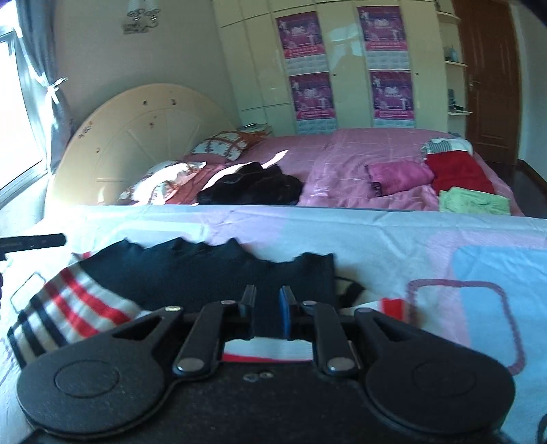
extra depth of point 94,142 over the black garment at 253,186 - 152 mm
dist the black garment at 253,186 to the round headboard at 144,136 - 949 mm
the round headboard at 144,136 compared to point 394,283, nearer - point 394,283
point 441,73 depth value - 1449 mm
